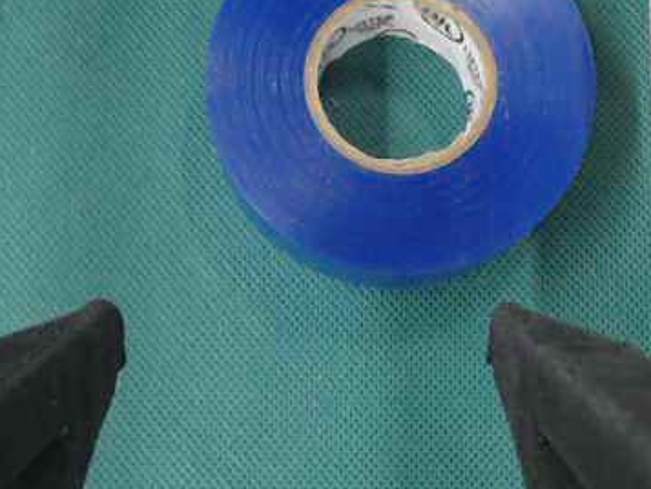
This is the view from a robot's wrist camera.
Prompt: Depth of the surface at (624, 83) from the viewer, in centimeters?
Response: 24.7cm.

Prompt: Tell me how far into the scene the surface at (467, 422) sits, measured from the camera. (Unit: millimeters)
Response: 232mm.

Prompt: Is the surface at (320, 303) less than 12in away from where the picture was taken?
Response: Yes.

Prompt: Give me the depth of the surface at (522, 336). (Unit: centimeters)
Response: 14.0cm.

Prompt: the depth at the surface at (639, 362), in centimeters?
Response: 12.3cm.

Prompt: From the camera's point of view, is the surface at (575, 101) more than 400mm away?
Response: No.

